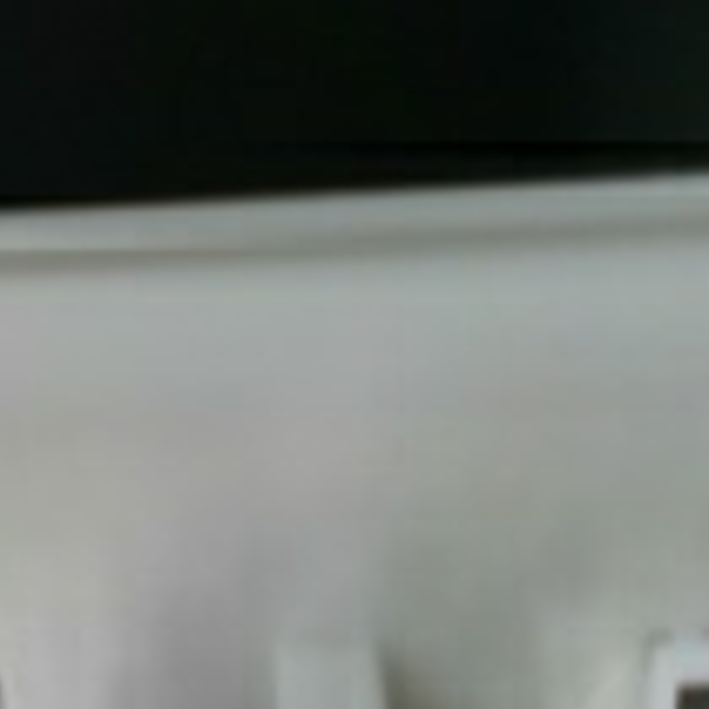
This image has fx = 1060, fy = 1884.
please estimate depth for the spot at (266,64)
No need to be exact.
About 14 centimetres.
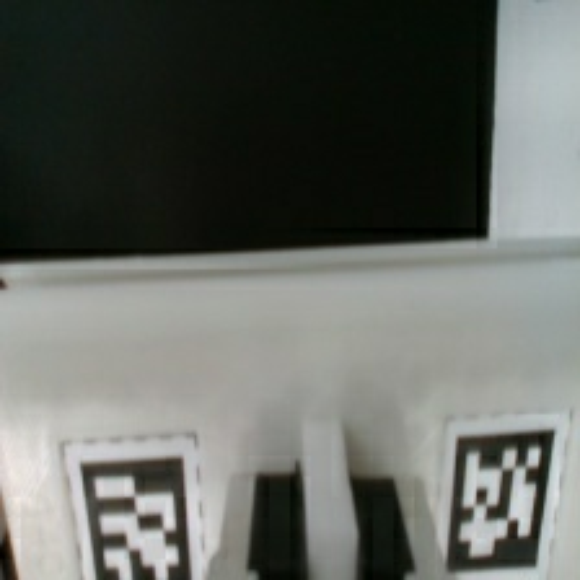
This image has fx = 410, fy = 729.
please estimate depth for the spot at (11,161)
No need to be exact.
About 13 centimetres.
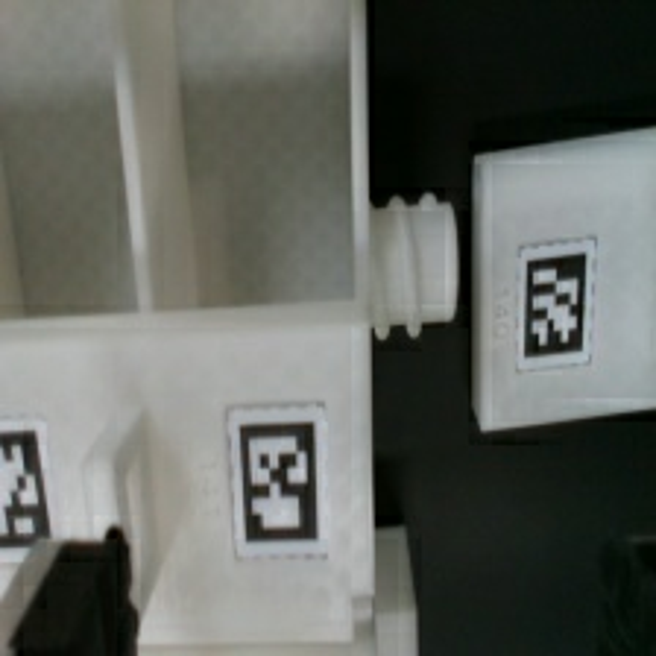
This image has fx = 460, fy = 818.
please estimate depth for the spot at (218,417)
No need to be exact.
About 12 centimetres.
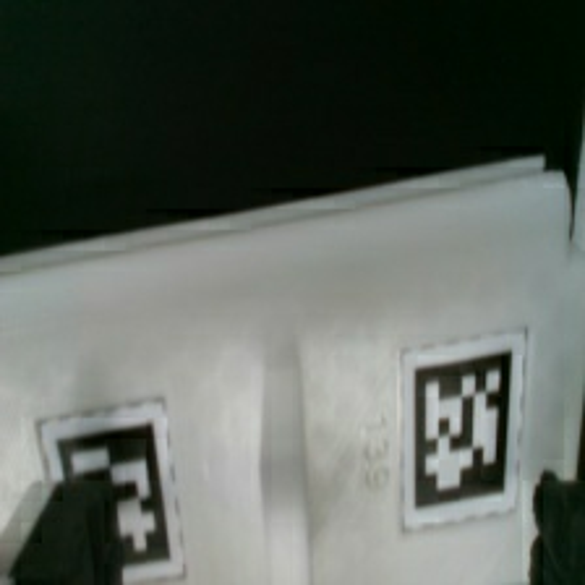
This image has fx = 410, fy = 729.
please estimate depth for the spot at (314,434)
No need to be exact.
About 9 centimetres.
